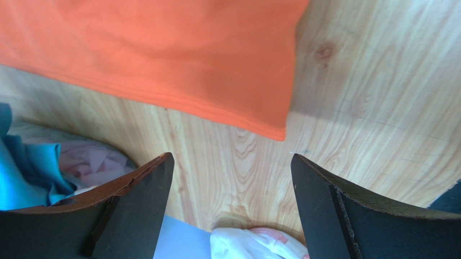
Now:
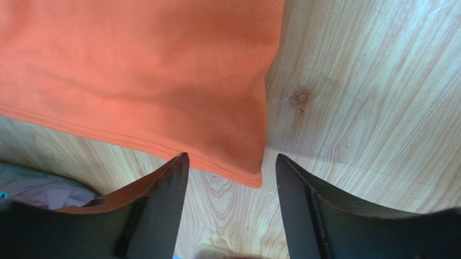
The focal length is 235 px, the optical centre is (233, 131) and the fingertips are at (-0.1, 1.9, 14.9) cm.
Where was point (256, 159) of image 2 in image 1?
[282, 112]
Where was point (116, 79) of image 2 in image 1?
[163, 37]
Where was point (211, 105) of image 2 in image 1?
[245, 59]
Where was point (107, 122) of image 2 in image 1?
[148, 81]
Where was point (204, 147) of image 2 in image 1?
[235, 101]
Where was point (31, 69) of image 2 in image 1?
[89, 31]
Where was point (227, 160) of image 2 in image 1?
[256, 115]
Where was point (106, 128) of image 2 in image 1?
[147, 87]
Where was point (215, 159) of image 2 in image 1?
[245, 113]
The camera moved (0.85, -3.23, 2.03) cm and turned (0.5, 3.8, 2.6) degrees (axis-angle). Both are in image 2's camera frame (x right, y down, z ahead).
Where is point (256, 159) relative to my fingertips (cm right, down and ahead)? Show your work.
Same point in image 1: (282, 112)
Lens distortion: small
Corrected for the turn = (282, 112) rotated by (-0.5, -3.8, -2.6) degrees = (265, 112)
Disparity in y = 112 - 159 = -47 px
Pixels from centre = 112 - 131 = -19 px
Depth = (focal length * move down - pixels from centre * move ahead) / disparity = (235 * (-3.23) - (-19) * 2.03) / (-47) = (-759.05 - (-38.57)) / (-47) = -720.48 / (-47) = 15.3 cm
Right of the camera = (x - centre x) * depth / focal length = (256 - 233) * 15.3 / 235 = 1.5 cm
Down from the camera = (y - centre y) * depth / focal length = (159 - 131) * 15.3 / 235 = 1.8 cm
From the fingertips = (right, down, depth) - fingertips = (1.5, 1.8, 15.3) - (-0.1, 1.9, 14.9) = (1.6, -0.1, 0.4) cm
Is that point where the fingertips would close? yes
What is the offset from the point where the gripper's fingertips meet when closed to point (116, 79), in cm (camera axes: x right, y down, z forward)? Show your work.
Same point in image 1: (163, 37)
Lens distortion: small
Corrected for the turn = (163, 37) rotated by (-0.5, -3.8, -2.6) degrees = (142, 41)
Disparity in y = 41 - 79 = -38 px
Pixels from centre = 41 - 131 = -90 px
Depth = (focal length * move down - pixels from centre * move ahead) / disparity = (235 * (-3.23) - (-90) * 2.03) / (-38) = (-759.05 - (-182.7)) / (-38) = -576.35 / (-38) = 15.2 cm
Right of the camera = (x - centre x) * depth / focal length = (116 - 233) * 15.2 / 235 = -7.6 cm
Down from the camera = (y - centre y) * depth / focal length = (79 - 131) * 15.2 / 235 = -3.4 cm
From the fingertips = (right, down, depth) - fingertips = (-7.6, -3.4, 15.2) - (-0.1, 1.9, 14.9) = (-7.5, -5.3, 0.3) cm
Is that point where the fingertips would close? no
